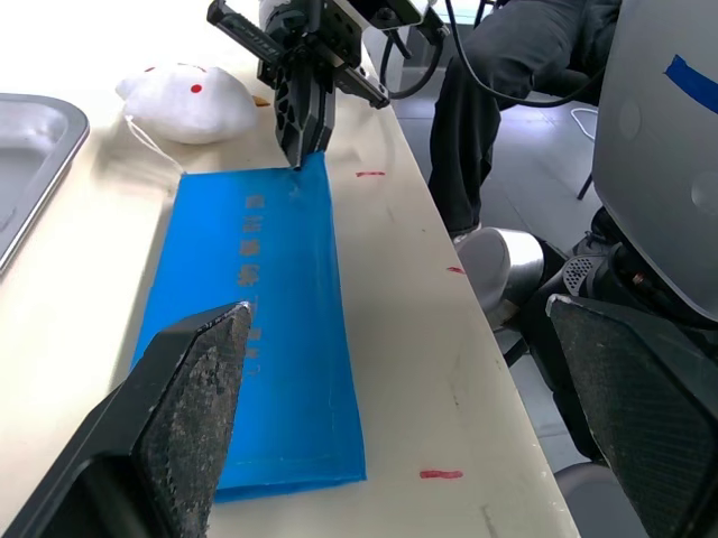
Q1. Depth estimate for the spot at (x=101, y=321), please. In centimetres, please. Return JSON.
A1. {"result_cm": 20.7}

Q2. Compute the depth of the spot at (x=666, y=80) in camera coordinates. In centimetres, please. Return JSON.
A2. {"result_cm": 20.3}

Q3. Which of the two, the spot at (x=208, y=344) or the spot at (x=27, y=309), is further from the camera? Return JSON.
A3. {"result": "spot at (x=27, y=309)"}

